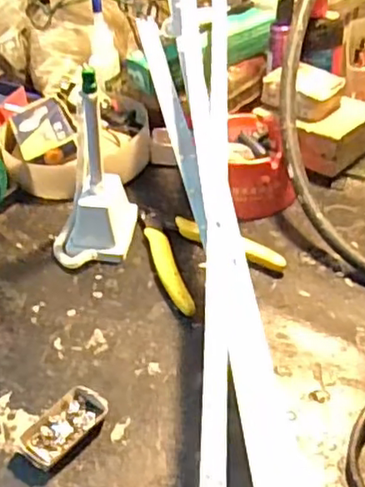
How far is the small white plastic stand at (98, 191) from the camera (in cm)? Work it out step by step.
Edges: (94, 70), (61, 266)
Real span ≈ 14.0 cm
Apparent span = √((94 − 61)² + (266 − 70)²) = 199 px
Focal length ≈ 630 px
Depth = focal length × real span / apparent span = 630 × 14.0 / 199 = 44.3 cm
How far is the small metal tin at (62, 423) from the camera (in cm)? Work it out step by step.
Edges: (27, 460), (99, 394)
Real span ≈ 5.4 cm
Apparent span = √((99 − 27)² + (460 − 394)²) = 98 px
Depth = focal length × real span / apparent span = 630 × 5.4 / 98 = 34.7 cm
